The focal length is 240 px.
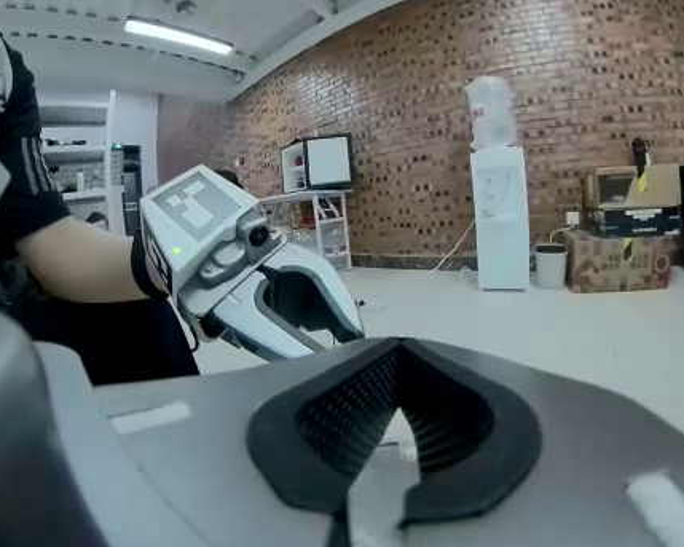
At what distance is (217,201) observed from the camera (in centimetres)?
19.5

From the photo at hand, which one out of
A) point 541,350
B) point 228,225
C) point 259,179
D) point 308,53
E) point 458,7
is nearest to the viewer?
point 228,225

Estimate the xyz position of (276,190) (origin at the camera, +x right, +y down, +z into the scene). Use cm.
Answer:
(-83.4, -98.8, 288.7)

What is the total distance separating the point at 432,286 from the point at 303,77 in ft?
8.262

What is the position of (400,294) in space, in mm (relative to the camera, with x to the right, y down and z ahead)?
(369, 139, 1521)

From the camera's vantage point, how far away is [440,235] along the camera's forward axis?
69.44 inches

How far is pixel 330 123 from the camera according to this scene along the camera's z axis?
2.087m

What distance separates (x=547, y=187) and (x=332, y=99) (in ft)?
6.801

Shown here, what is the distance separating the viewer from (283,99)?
7.891 feet

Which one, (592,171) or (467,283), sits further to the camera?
(467,283)

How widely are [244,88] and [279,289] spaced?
12.700 ft

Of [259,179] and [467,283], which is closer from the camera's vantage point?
[467,283]

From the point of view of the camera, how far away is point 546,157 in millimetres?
1078

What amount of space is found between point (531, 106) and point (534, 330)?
1445 mm

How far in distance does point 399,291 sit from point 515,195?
942mm

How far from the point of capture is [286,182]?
7.465 feet

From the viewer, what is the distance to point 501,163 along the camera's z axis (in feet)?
3.248

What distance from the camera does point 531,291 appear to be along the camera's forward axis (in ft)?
3.672

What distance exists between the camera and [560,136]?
3.168 ft

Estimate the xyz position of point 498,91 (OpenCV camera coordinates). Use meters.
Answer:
(0.832, -0.994, 0.894)

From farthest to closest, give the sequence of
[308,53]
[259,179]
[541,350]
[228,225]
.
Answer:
[259,179] → [308,53] → [541,350] → [228,225]

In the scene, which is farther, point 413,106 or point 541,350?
point 413,106

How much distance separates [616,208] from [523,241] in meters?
0.551
